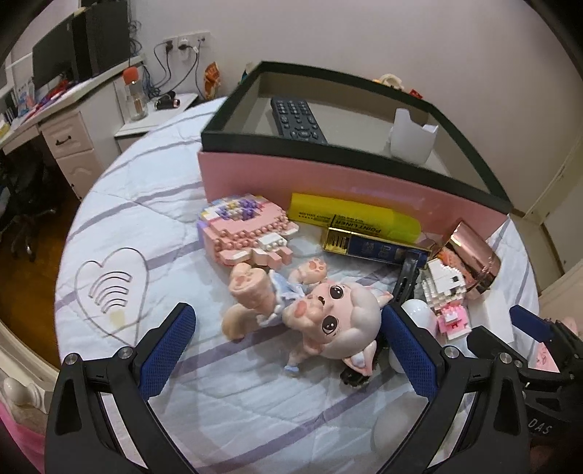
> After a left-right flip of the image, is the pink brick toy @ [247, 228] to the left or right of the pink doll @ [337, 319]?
right
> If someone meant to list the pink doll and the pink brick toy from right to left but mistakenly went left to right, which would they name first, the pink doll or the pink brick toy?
the pink brick toy
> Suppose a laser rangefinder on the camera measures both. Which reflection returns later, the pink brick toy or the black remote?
the black remote
